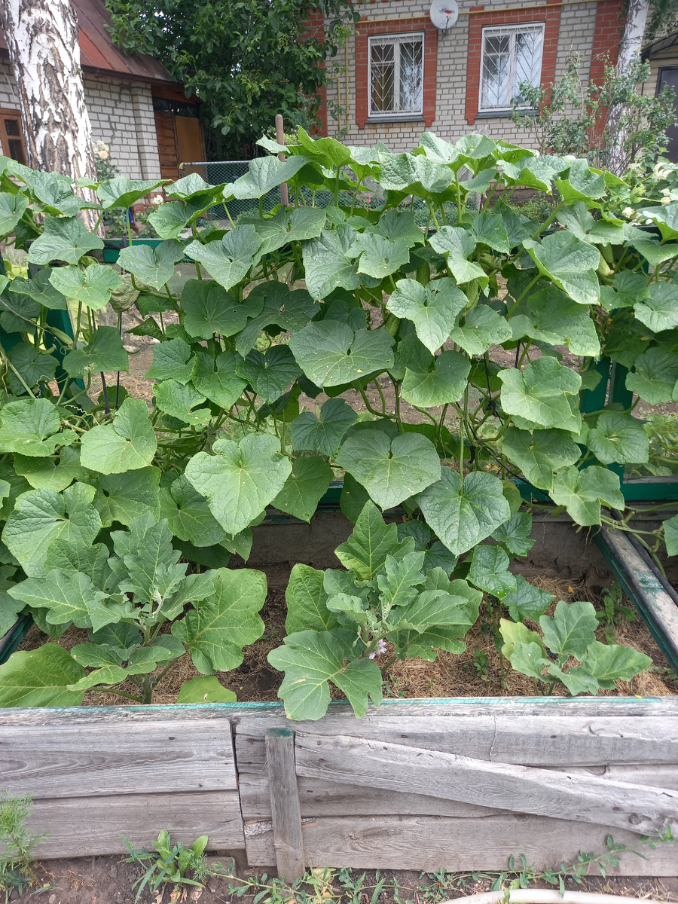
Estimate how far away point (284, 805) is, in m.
1.318
